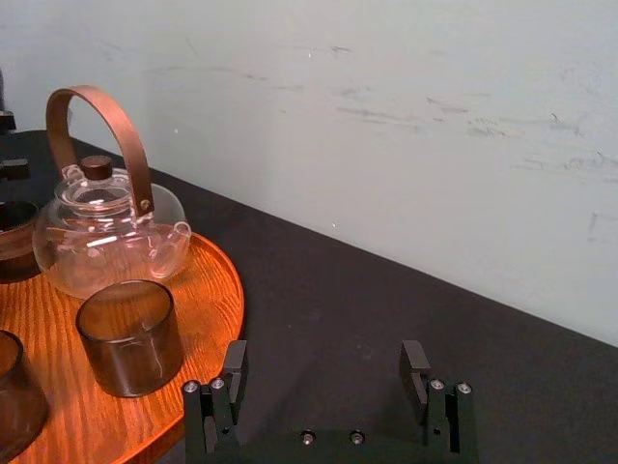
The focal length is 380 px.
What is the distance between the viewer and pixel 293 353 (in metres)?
0.323

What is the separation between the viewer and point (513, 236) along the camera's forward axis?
36.9 centimetres

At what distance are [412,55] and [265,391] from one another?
32.2 cm

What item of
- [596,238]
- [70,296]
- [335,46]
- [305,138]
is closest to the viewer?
[596,238]

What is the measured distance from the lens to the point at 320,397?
0.942 feet

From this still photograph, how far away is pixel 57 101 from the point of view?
33.1cm

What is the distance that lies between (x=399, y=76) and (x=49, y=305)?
39.5cm

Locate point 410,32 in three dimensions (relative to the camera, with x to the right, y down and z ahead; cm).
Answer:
(9.1, -18.8, 34.5)

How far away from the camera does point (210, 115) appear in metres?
0.533

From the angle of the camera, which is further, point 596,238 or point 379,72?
point 379,72

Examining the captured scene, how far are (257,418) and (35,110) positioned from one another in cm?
89.2

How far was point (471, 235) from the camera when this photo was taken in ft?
1.286

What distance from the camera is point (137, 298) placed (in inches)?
11.78

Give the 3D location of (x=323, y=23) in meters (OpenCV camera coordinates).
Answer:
(0.012, -0.220, 0.388)

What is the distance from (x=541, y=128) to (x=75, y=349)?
1.408 feet

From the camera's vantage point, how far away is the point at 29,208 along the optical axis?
39.2cm

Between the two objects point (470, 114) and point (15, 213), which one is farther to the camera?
point (15, 213)

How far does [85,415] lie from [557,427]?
13.27 inches

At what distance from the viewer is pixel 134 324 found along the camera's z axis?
0.311m

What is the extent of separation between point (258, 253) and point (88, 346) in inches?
8.77

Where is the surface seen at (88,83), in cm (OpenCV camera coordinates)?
(-39.7, -27.5, 67.0)

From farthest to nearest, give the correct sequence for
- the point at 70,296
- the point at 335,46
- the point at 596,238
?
the point at 335,46 → the point at 70,296 → the point at 596,238

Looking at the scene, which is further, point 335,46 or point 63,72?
point 63,72
